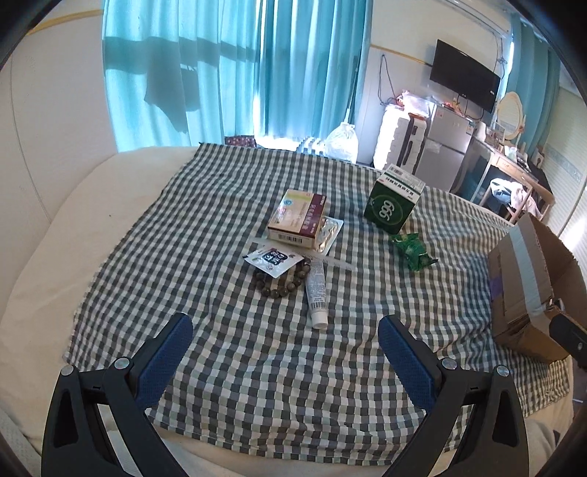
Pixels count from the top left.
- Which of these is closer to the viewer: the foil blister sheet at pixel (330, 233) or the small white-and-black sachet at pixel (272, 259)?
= small white-and-black sachet
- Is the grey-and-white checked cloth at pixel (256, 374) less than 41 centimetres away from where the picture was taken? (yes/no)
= yes
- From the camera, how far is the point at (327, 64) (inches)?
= 56.0
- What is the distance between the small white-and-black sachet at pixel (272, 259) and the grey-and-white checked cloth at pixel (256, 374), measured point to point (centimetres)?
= 15.5
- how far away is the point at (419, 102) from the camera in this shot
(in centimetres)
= 122.2
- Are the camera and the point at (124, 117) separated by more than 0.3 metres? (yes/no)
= yes
